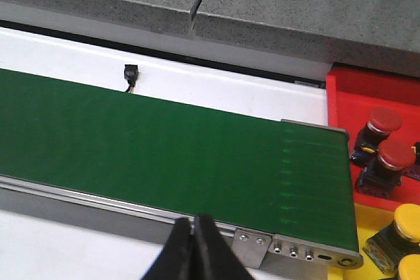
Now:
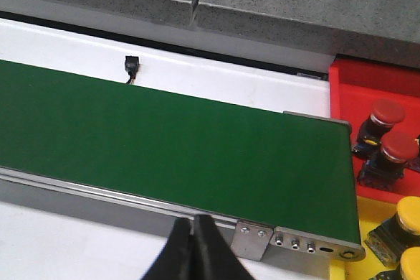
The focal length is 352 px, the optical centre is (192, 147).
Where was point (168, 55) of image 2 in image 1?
[166, 63]
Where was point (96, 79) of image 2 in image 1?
[95, 87]
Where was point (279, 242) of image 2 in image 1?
[277, 249]
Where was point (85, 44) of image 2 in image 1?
[85, 52]
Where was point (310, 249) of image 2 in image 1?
[308, 257]
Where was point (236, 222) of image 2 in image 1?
[235, 229]
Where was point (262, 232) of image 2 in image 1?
[261, 240]
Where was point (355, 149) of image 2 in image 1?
[353, 157]
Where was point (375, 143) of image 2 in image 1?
[373, 151]
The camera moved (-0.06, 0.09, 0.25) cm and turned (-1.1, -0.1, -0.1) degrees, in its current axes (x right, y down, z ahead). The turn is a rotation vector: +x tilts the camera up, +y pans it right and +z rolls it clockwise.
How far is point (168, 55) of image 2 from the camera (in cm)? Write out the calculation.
Match in image 1: (166, 63)
Lens distortion: small
Without the rotation = (166, 63) rotated by (1.1, 0.1, 0.1) degrees = (167, 56)
Disparity in x = 167 - 168 = -1 px, too small to triangulate
Estimated depth ≈ 58.3 cm
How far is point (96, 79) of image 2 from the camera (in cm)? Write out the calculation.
Match in image 1: (95, 87)
Lens distortion: small
Without the rotation = (95, 87) rotated by (1.1, 0.1, 0.1) degrees = (95, 80)
Disparity in x = 95 - 96 = -1 px, too small to triangulate
Estimated depth ≈ 42.9 cm
